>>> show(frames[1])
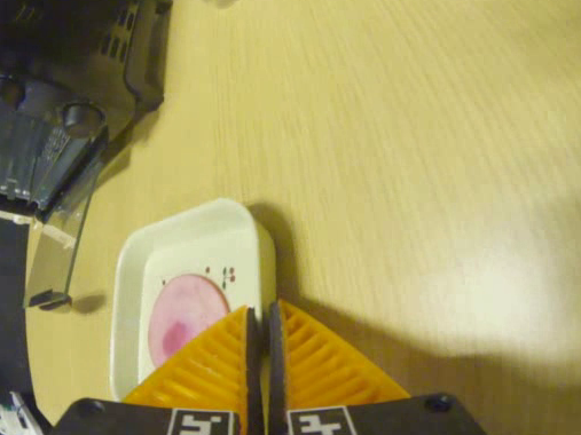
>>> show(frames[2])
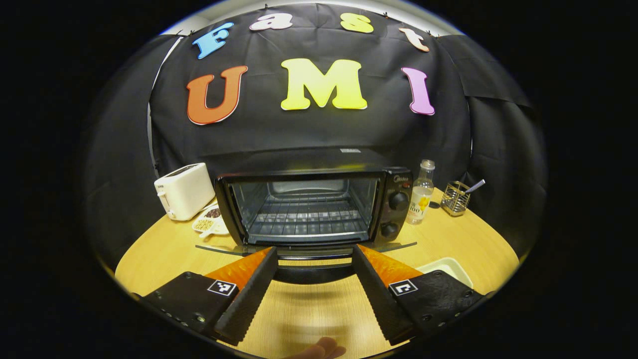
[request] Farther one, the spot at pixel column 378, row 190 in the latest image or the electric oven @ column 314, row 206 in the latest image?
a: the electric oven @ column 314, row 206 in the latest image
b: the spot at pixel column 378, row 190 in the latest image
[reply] a: the electric oven @ column 314, row 206 in the latest image
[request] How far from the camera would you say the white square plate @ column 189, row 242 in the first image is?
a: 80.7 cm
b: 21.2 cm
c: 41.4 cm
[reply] b: 21.2 cm
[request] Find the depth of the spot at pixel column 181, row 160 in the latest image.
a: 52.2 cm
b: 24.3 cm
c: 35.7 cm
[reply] a: 52.2 cm
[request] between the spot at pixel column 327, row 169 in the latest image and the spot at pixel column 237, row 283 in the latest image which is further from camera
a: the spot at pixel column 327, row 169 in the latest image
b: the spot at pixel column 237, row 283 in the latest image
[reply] a: the spot at pixel column 327, row 169 in the latest image
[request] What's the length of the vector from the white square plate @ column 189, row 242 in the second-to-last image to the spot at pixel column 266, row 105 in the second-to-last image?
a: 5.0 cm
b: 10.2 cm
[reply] b: 10.2 cm
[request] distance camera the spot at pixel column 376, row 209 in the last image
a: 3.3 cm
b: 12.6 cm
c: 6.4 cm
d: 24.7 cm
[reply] d: 24.7 cm
